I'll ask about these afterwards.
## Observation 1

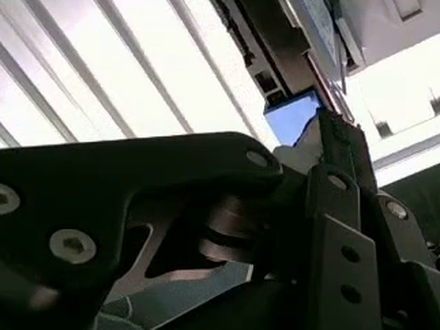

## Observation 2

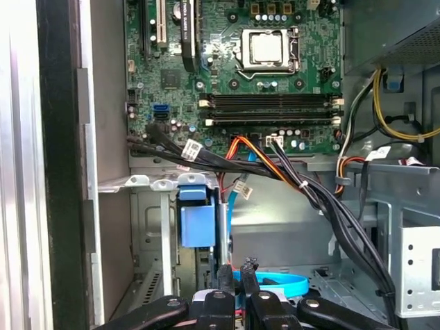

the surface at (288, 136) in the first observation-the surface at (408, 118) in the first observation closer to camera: the surface at (288, 136) in the first observation
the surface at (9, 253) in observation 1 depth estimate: 0.072 m
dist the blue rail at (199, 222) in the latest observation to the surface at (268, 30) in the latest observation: 0.242 m
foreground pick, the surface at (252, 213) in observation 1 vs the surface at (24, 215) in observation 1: the surface at (24, 215) in observation 1
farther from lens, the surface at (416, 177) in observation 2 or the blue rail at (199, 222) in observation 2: the surface at (416, 177) in observation 2
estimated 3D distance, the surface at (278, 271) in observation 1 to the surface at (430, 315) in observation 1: 0.028 m
